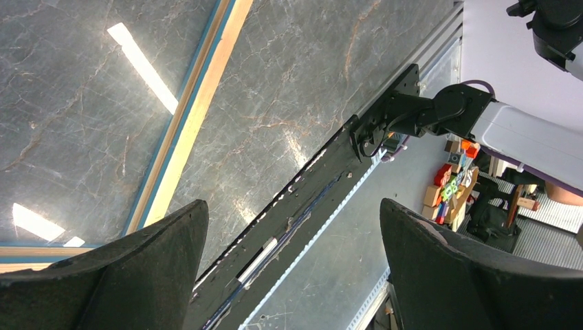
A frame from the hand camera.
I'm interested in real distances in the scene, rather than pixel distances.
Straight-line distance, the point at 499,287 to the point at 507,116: three hundred ninety-six millimetres.
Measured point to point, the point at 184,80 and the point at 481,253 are two hundred forty-two millimetres apart.
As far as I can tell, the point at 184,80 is two hundred forty-nine millimetres from the camera.
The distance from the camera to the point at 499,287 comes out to sixty millimetres.
